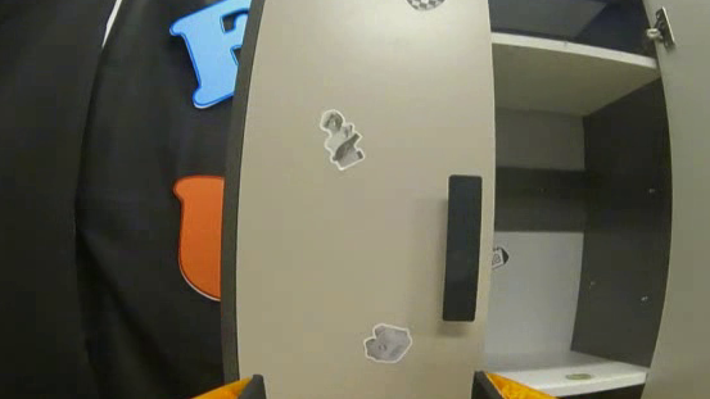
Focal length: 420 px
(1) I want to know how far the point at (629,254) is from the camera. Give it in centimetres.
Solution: 48.4 centimetres.
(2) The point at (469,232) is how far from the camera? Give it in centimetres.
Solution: 33.1 centimetres.
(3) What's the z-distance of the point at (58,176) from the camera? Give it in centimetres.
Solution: 70.6 centimetres.
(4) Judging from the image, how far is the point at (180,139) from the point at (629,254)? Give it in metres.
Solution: 0.912 metres.
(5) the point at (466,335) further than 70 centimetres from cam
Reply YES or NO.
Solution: NO.
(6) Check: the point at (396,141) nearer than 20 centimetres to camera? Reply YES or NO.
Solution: NO.
